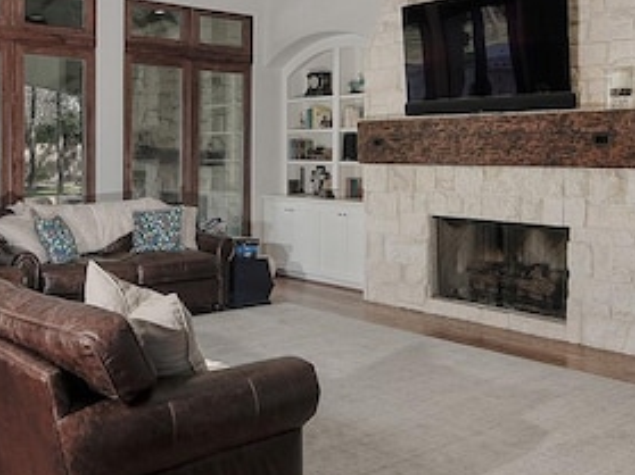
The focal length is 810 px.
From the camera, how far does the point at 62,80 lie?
7.17 meters

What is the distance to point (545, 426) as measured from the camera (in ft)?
13.4

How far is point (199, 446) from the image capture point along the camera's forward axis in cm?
247

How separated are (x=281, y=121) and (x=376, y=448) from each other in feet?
18.4

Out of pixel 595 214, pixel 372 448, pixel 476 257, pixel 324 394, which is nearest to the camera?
pixel 372 448

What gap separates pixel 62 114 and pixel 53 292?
7.03ft

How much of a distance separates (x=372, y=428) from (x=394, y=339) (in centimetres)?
176

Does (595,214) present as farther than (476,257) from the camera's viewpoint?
No

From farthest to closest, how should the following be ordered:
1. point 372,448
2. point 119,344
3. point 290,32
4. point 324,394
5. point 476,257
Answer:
point 290,32, point 476,257, point 324,394, point 372,448, point 119,344

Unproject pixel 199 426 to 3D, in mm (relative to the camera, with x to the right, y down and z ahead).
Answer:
(-352, 551, 2449)

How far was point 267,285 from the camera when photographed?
6.99 meters

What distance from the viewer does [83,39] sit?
723 centimetres

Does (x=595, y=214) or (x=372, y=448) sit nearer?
(x=372, y=448)

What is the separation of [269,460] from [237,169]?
19.8ft

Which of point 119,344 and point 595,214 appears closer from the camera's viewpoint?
point 119,344

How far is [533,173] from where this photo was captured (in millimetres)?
5896

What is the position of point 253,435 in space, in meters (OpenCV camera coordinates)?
(-0.20, 0.62, 2.62)

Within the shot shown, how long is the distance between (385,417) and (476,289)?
2710mm

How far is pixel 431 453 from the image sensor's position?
145 inches

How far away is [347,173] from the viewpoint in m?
8.29

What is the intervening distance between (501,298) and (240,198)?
323cm

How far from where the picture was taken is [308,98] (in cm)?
854

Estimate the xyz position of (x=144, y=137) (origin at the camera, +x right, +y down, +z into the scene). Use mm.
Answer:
(-1694, -984, 7807)
